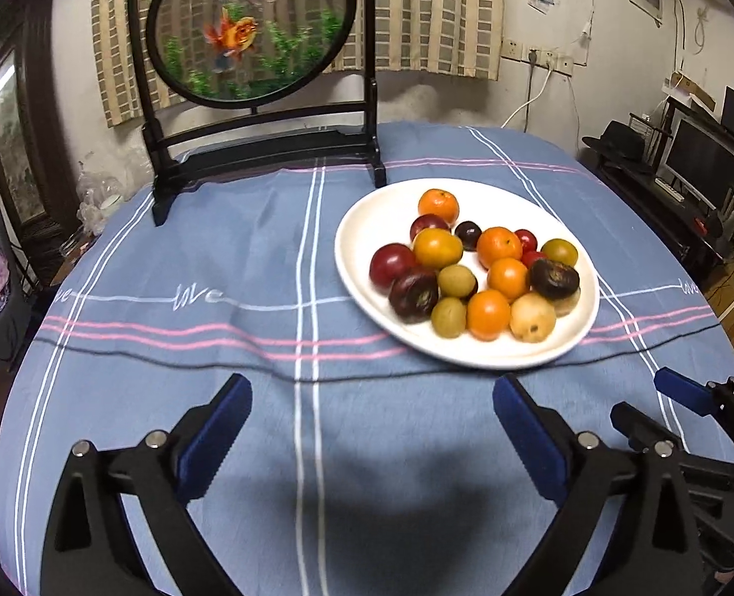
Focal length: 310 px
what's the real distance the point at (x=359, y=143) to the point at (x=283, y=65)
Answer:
16.8 cm.
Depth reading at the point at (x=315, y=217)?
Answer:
35.0 cm.
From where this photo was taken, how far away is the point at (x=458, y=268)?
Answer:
22.0 cm.
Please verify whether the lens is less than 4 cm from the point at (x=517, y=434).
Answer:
No.
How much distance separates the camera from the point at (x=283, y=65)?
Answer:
31.9 cm.
